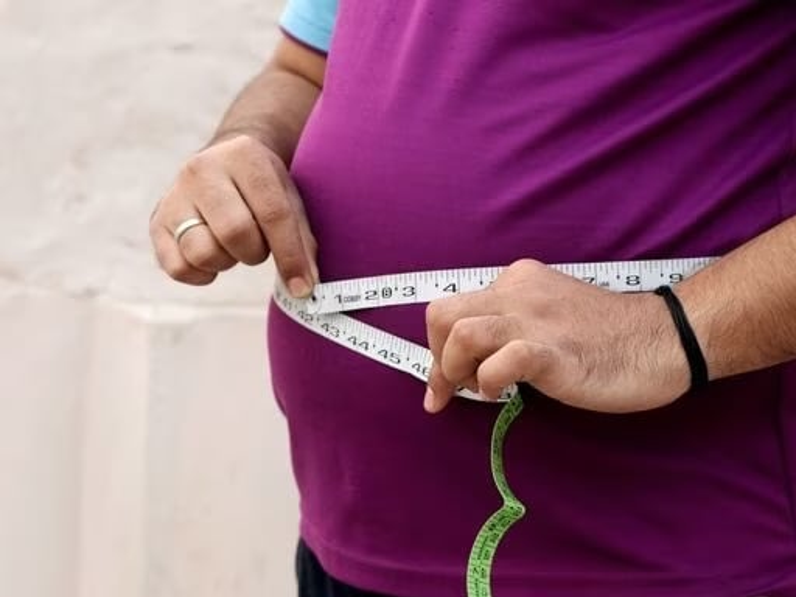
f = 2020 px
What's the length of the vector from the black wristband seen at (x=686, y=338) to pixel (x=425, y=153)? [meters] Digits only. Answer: 0.21
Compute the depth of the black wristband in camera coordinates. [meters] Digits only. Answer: 1.17
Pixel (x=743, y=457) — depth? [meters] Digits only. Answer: 1.25
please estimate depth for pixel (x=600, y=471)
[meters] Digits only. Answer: 1.24
